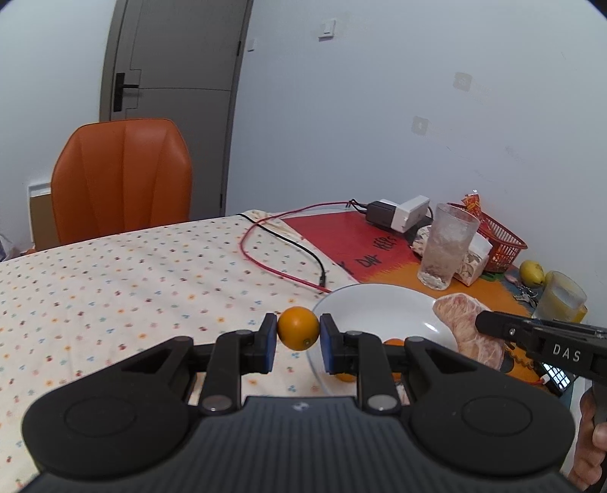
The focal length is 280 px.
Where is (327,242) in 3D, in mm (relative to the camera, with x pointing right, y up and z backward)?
(50, 19, -512)

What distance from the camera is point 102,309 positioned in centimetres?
26.8

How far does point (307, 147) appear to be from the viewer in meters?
1.206

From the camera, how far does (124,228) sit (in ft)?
2.724

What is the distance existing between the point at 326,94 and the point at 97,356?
117.3 cm

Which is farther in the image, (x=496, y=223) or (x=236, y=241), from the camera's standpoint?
(x=496, y=223)

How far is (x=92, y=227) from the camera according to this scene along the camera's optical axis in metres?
0.739

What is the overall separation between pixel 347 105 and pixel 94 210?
986 millimetres

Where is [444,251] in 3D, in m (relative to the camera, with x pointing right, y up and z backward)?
(0.222, 0.003, -0.394)

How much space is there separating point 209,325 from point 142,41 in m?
1.761

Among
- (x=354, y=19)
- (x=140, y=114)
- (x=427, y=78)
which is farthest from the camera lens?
(x=140, y=114)

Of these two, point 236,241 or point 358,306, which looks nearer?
point 358,306

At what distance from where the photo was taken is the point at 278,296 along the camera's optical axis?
0.345 meters

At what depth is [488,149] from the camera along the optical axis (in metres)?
0.605

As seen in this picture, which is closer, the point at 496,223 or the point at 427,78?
the point at 496,223

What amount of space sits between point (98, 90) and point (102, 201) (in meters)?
1.007

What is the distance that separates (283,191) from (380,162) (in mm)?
620

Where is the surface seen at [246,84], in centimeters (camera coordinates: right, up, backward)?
(-34.4, 107.2, -154.2)

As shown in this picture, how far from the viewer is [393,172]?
0.883m

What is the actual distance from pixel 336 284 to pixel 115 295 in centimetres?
29.4

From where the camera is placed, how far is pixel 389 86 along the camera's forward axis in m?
0.806

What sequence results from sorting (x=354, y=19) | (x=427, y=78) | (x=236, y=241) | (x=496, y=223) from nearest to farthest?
(x=236, y=241) → (x=496, y=223) → (x=427, y=78) → (x=354, y=19)

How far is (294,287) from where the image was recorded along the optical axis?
370 millimetres
